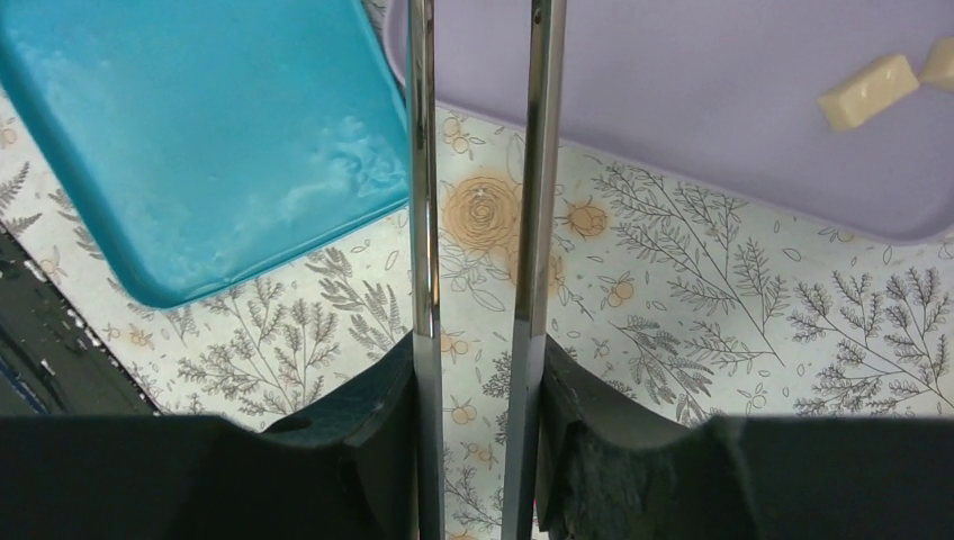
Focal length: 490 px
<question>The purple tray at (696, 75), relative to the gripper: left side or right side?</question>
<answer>Right, judging by the image.</answer>
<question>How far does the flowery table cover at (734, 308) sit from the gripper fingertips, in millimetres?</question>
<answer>Roughly 186 mm.</answer>
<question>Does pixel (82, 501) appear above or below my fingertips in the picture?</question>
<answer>Pixel (82, 501) appears below the fingertips in the picture.</answer>
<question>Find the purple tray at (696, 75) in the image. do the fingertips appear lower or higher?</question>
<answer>In the image, the fingertips appear lower than the purple tray at (696, 75).</answer>
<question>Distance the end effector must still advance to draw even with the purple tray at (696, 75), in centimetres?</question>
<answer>The purple tray at (696, 75): 14.9 cm.</answer>
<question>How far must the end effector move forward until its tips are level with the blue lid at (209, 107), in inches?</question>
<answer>Approximately 5.8 in.</answer>
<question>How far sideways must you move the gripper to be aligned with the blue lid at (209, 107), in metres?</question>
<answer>Looks like 0.142 m to the left.</answer>
